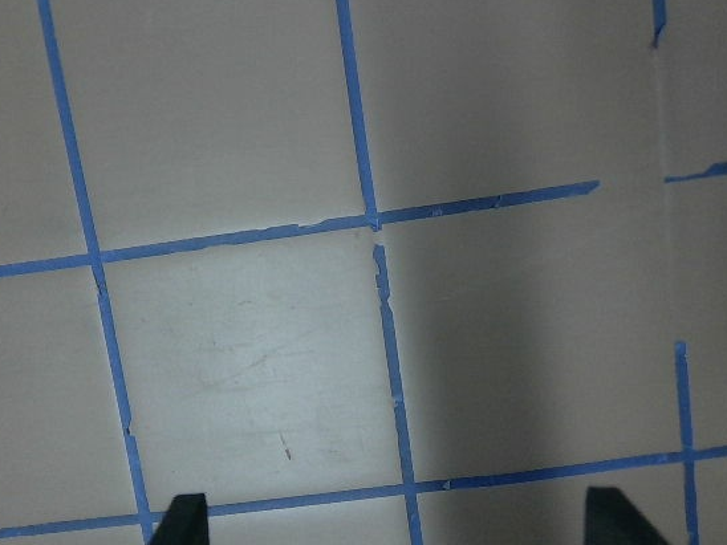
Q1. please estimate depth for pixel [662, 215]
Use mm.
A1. That's 511 mm.

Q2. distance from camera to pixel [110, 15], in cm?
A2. Roughly 49.6 cm from the viewpoint.

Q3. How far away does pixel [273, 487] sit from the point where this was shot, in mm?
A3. I'd estimate 545 mm.

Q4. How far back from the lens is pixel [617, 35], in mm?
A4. Maybe 494 mm.

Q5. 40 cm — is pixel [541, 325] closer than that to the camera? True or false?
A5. false

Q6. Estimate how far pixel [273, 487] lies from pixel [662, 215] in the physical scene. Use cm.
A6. Somewhere around 40.4 cm.

